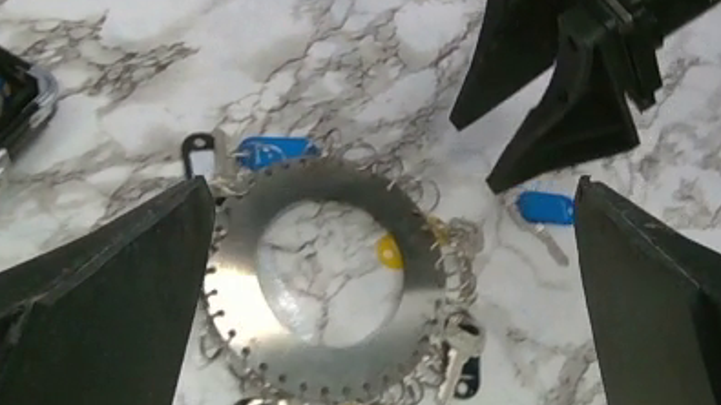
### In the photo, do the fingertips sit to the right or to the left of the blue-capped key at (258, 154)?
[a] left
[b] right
b

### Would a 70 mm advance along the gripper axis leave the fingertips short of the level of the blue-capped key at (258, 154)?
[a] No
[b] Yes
b

